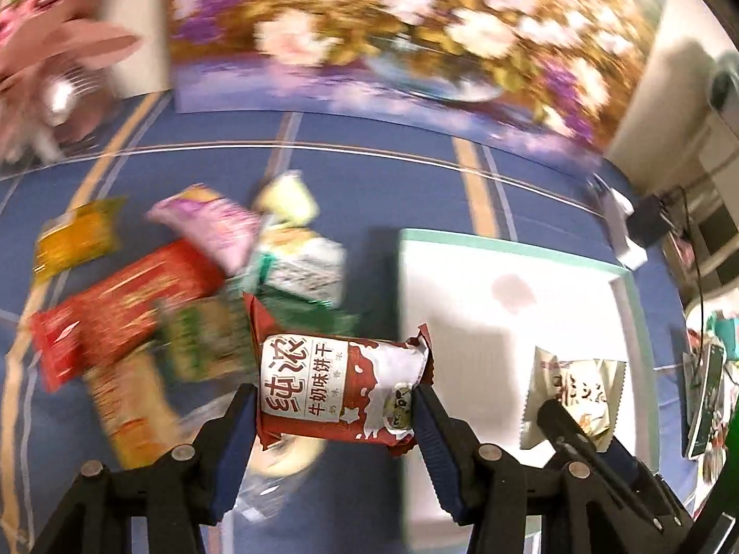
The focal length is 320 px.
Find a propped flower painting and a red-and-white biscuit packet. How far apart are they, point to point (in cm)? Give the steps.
Propped flower painting: at (510, 72), depth: about 25.2 cm
Red-and-white biscuit packet: at (321, 387), depth: about 11.0 cm
Offset in the image plane: about 36.2 cm
Depth offset = 25.2 - 11.0 = 14.2 cm
Straight-line distance = sqrt(offset in the image plane^2 + depth offset^2) = sqrt(36.2^2 + 14.2^2) = 38.9 cm
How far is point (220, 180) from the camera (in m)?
0.284
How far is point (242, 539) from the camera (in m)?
0.169
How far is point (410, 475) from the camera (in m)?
0.194
